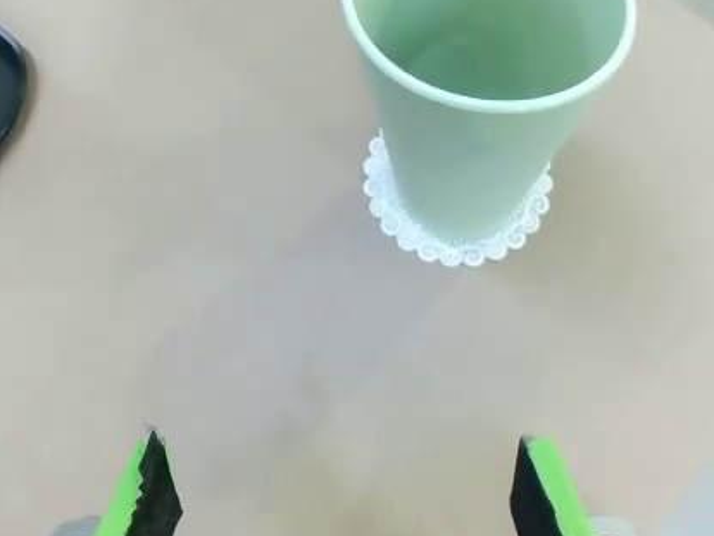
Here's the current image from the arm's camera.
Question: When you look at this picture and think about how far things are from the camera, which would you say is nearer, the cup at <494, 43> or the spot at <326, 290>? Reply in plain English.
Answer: Comparing the cup at <494, 43> with the spot at <326, 290>, the nearer to the camera is the cup at <494, 43>.

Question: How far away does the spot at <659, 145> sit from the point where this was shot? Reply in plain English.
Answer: In camera coordinates, the spot at <659, 145> has a depth of 31.6 centimeters.

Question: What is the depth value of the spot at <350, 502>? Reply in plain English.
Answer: Measured from the camera, the spot at <350, 502> is 28.7 centimeters away.

